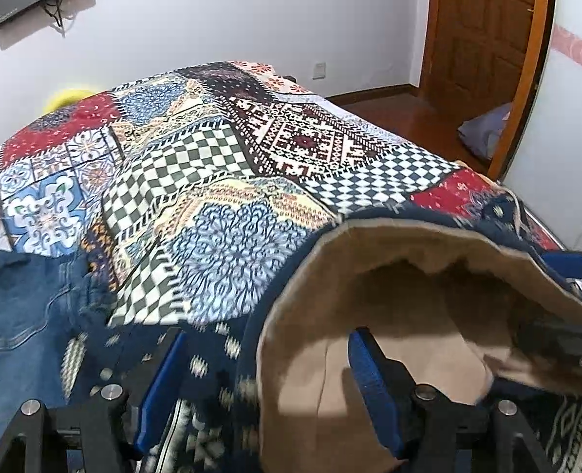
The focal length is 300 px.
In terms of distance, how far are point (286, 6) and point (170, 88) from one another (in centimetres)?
110.1

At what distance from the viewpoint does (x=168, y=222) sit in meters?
0.263

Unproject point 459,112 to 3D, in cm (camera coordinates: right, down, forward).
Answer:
(111.1, -82.4, 162.1)

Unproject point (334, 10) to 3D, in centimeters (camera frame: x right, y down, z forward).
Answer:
(25.3, -120.3, 124.7)

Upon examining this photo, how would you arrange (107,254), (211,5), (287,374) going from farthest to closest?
1. (211,5)
2. (107,254)
3. (287,374)

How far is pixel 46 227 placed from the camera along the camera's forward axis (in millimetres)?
318

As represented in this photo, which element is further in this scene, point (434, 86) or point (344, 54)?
point (434, 86)

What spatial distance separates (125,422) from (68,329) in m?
0.168

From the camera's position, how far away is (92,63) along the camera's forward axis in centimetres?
83.6

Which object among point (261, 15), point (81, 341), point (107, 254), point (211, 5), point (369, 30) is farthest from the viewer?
point (369, 30)

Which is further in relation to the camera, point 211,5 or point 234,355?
point 211,5

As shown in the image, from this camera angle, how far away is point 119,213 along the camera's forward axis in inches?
11.94

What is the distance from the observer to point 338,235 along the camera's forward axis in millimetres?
97

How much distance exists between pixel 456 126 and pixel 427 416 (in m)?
1.973

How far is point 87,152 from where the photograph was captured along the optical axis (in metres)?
0.378

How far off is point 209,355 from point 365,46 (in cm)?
189.0

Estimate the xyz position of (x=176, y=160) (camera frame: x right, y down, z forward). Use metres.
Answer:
(-0.136, -0.094, 0.334)

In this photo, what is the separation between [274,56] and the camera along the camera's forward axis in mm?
1288

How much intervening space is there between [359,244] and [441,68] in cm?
208.9

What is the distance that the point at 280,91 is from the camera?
1.844 feet

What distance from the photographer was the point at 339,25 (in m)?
1.325

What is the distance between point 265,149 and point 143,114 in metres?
0.226

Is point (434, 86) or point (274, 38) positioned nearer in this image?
point (274, 38)
